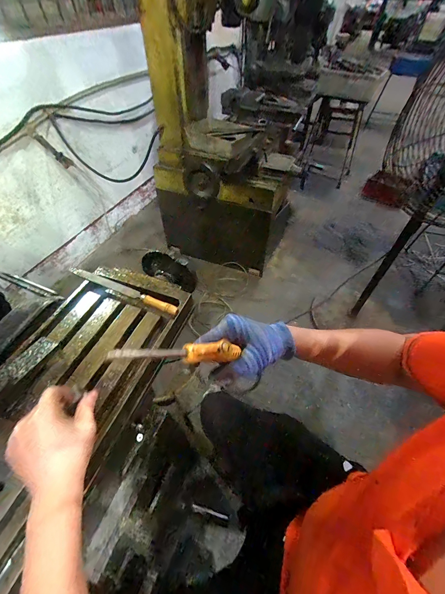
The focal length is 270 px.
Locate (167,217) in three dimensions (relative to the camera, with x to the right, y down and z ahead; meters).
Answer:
(-0.382, -0.548, 1.832)

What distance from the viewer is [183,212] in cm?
175.9

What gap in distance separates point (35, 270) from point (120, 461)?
155.3 centimetres

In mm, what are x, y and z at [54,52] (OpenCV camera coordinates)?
(-846, -1231, 1334)

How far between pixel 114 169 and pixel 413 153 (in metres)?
1.752

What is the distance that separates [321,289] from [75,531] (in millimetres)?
1733

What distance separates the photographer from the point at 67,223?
1.710 metres

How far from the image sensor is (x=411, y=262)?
1.838 m

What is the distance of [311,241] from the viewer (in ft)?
6.063

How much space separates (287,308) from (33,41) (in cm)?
202.3

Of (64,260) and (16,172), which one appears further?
(64,260)

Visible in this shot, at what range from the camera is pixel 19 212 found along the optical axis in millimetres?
1428

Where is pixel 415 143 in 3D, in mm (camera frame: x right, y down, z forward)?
(499, -396, 684)

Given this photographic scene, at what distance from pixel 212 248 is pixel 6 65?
54.14 inches

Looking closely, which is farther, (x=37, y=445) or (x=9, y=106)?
(x=9, y=106)

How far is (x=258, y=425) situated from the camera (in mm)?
624

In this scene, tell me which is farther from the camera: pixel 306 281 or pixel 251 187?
pixel 306 281

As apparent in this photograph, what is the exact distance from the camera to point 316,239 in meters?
1.864

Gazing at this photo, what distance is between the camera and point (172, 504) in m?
0.509

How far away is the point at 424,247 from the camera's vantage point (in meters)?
1.937

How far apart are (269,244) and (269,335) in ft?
4.927

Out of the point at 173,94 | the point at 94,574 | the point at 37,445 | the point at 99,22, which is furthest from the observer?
the point at 99,22

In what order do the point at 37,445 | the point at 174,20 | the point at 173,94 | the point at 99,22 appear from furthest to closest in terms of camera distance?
the point at 99,22
the point at 173,94
the point at 174,20
the point at 37,445
